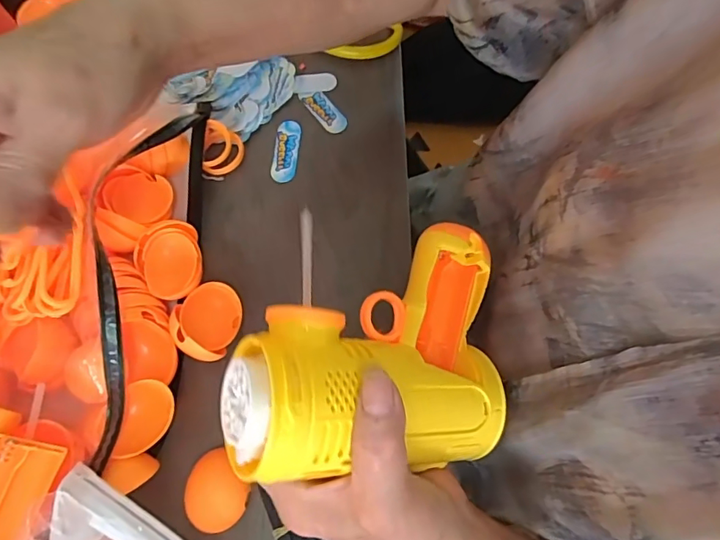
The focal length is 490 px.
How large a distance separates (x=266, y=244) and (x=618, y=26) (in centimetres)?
23.4

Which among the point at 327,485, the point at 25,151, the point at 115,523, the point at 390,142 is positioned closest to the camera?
the point at 25,151

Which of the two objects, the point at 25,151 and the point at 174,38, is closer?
the point at 25,151

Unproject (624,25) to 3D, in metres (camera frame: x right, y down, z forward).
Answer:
(0.116, -0.107, 0.215)

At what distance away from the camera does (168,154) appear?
339mm

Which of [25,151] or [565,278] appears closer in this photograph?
[25,151]

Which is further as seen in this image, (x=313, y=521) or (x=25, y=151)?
(x=313, y=521)

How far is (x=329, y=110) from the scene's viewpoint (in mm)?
375

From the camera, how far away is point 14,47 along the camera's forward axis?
6.83 inches

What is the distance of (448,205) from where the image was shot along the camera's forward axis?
1.250ft

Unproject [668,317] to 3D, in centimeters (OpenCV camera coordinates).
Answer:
(12.0, 1.8, 19.1)

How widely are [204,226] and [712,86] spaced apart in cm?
28.9

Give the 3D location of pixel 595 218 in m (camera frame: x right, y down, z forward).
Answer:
(0.107, -0.024, 0.223)

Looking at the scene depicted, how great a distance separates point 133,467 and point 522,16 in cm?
34.3

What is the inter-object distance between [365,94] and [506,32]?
0.12m

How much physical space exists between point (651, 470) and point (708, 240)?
0.09m

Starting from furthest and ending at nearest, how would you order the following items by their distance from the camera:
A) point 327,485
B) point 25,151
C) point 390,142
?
point 390,142 → point 327,485 → point 25,151

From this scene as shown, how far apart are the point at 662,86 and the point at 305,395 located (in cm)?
20.2

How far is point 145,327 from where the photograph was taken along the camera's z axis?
11.41 inches

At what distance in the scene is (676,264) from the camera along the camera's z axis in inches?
7.46

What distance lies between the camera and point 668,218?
0.621 ft

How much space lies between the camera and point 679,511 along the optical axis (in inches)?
7.03

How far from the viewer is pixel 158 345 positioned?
11.49 inches
